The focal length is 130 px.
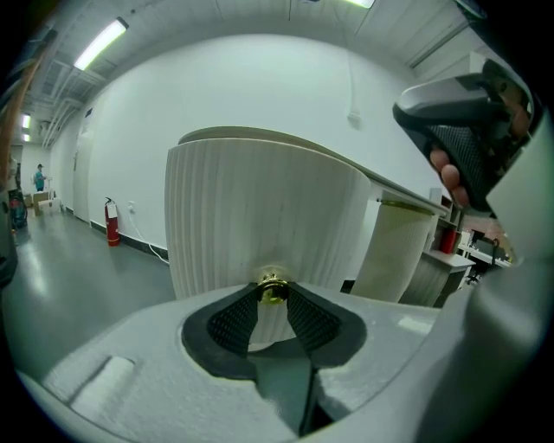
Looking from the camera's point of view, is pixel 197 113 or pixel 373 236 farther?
pixel 197 113

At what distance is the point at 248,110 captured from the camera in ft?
2.31

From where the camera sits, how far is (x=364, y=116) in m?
0.70

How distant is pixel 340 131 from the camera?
728 mm

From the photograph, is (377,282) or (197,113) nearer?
(377,282)

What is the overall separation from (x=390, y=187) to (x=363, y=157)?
0.65 metres

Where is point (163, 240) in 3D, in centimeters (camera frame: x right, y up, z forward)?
(-94.1, -16.5, 88.0)

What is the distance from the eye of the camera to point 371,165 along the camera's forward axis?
0.77m

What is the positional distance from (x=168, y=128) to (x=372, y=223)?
1708 mm

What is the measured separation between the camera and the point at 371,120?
701mm

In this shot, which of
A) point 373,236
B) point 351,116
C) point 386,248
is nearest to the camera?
point 386,248

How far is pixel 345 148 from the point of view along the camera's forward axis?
75.2 cm

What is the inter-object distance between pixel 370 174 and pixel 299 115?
2.432ft

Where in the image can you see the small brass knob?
(274, 290)

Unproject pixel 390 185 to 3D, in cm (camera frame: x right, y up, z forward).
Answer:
(31.5, 9.6, 28.6)

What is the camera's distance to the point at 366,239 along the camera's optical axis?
2.841 ft

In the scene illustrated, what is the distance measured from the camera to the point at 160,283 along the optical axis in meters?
0.65

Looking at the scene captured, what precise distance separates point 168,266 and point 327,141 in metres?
1.47
